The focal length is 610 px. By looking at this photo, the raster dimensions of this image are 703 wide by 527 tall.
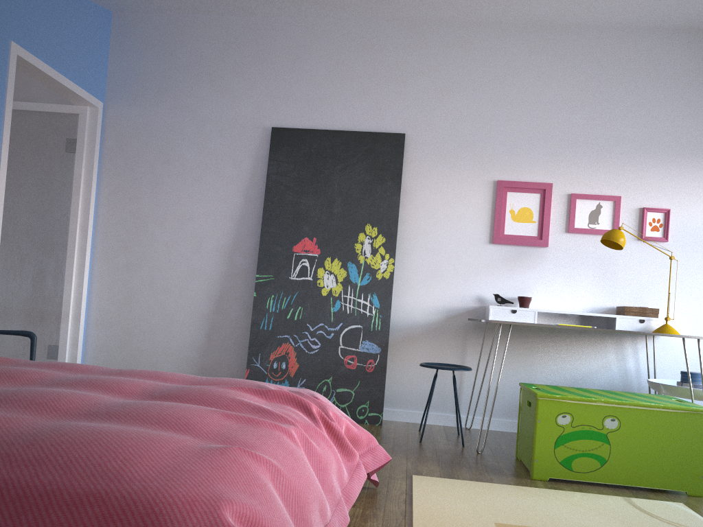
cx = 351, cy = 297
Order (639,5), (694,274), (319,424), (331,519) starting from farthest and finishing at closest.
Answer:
1. (694,274)
2. (639,5)
3. (319,424)
4. (331,519)

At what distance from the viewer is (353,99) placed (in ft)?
14.2

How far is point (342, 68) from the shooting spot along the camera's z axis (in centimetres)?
435

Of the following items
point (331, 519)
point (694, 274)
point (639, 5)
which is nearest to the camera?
point (331, 519)

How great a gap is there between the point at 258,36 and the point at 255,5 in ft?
1.05

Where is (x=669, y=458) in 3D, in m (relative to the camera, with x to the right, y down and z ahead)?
(1.50, 0.76, 2.87)

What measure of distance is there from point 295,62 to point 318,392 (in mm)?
2362

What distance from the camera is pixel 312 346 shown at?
4134mm

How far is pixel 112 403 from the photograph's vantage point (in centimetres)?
158

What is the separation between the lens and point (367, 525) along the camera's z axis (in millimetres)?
2134

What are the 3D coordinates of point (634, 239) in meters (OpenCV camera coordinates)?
(1.92, -0.39, 4.12)

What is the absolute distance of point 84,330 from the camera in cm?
448

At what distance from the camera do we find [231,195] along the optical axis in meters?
4.41

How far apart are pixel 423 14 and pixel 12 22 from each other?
254 cm

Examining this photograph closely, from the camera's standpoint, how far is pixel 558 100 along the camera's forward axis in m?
4.20

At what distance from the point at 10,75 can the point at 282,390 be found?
2663mm

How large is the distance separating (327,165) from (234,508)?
11.4 ft

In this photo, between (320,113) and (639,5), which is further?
(320,113)

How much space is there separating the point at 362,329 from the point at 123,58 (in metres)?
2.69

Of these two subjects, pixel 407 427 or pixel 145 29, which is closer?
pixel 407 427

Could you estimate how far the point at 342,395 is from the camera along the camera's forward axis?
408 centimetres

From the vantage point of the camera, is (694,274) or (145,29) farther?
(145,29)

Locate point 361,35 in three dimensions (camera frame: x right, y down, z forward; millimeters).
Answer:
(71, -1870, 4344)
